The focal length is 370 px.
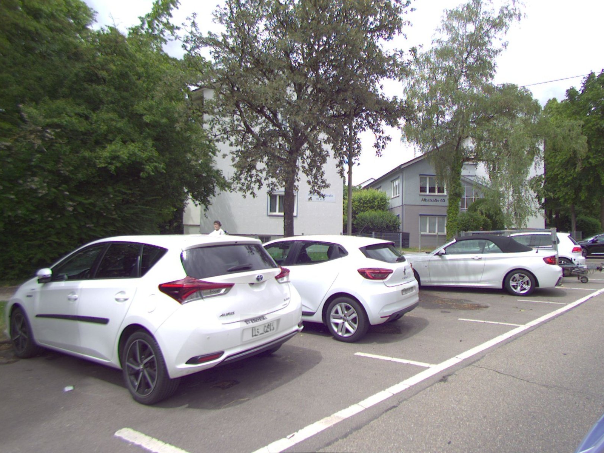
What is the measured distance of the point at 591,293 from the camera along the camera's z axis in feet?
27.7

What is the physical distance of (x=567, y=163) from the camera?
31.6 meters

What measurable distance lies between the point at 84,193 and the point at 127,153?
75.9 inches

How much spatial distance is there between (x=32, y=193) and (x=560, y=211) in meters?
62.1

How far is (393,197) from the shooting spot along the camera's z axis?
35201mm

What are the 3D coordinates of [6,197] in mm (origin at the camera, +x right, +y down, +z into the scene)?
(-7827, -734, 10329)

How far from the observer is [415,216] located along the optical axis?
31.9 m

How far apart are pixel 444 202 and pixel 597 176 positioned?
44.0ft

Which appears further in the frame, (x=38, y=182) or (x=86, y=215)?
(x=86, y=215)

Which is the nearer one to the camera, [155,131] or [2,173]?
[2,173]

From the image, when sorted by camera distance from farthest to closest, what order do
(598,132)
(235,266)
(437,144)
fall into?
(598,132)
(437,144)
(235,266)

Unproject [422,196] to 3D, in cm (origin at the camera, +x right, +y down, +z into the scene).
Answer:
(1050, -254, 3201)

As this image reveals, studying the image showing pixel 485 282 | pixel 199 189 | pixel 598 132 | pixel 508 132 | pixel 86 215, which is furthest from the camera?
pixel 598 132

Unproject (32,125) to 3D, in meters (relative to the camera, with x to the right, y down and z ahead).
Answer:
(-6.98, -2.53, 10.06)

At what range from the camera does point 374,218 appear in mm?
28727

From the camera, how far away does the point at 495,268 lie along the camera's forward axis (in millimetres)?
8827

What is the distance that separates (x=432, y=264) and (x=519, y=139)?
16855 mm

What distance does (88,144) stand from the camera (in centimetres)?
1105

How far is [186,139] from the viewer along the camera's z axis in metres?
13.7

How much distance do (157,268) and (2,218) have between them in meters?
9.45

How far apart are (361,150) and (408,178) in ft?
76.4

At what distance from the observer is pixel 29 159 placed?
10685 millimetres

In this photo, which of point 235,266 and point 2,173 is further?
point 2,173
